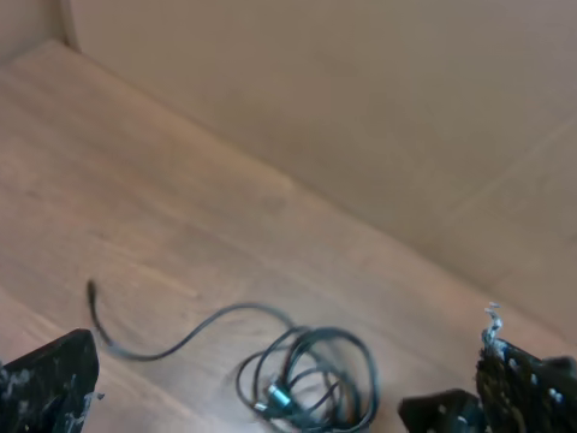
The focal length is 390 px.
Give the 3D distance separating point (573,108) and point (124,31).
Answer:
61.6cm.
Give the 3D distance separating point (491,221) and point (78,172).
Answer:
60.1cm.
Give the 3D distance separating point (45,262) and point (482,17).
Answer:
57.2cm.
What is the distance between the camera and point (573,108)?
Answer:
40.1cm.
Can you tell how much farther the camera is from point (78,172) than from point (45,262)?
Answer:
7.7cm.
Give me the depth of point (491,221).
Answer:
55.4cm.
